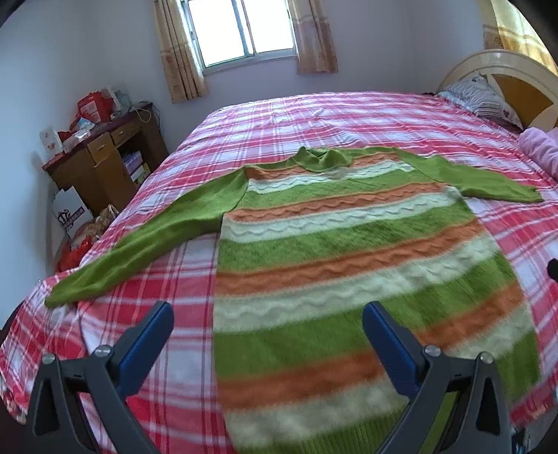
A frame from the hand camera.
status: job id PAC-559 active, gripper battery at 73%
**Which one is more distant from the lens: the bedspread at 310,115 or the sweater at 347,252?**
bedspread

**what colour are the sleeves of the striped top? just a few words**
olive green

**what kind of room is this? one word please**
bedroom

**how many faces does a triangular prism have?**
a triangular prism has five faces.

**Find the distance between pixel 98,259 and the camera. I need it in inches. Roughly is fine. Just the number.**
12

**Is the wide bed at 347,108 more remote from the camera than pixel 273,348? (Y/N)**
Y.

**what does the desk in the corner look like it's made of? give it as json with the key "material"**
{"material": "wood"}

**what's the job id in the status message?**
the job id is PAC-559.

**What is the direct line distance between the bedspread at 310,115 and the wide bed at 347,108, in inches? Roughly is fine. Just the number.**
8

